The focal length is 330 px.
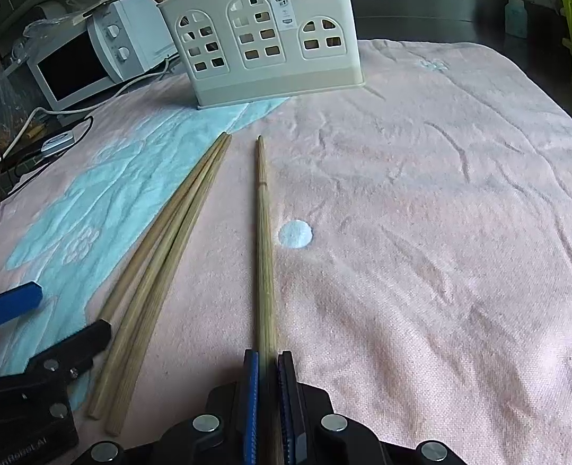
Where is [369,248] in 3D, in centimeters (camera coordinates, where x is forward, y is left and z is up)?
(15.8, -4.1, -0.7)

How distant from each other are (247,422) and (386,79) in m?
0.356

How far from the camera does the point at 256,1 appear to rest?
0.856 feet

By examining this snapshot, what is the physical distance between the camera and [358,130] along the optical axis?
0.802 ft

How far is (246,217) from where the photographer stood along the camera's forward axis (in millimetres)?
196

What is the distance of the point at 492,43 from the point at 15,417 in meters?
0.863

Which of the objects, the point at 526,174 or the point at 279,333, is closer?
the point at 279,333

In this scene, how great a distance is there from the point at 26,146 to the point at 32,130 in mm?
75

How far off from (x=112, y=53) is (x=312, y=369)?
940 mm

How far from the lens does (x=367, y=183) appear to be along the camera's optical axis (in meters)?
0.194

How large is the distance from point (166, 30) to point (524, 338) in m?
1.085

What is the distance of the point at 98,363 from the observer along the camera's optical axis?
0.139m

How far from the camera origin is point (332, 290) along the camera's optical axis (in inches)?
5.69

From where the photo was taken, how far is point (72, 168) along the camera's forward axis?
0.354 metres

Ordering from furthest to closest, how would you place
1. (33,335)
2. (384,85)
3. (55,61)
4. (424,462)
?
(55,61), (384,85), (33,335), (424,462)

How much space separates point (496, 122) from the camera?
225 mm

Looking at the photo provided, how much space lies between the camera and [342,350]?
12.3 centimetres

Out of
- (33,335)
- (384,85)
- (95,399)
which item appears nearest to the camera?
(95,399)

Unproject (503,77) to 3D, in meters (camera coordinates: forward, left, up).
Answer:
(0.309, -0.273, 0.205)

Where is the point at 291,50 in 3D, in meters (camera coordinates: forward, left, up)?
(0.297, -0.009, 0.187)

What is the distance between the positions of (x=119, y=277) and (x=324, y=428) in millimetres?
163

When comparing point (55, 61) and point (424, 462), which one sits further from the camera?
point (55, 61)

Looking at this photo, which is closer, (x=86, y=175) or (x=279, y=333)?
(x=279, y=333)
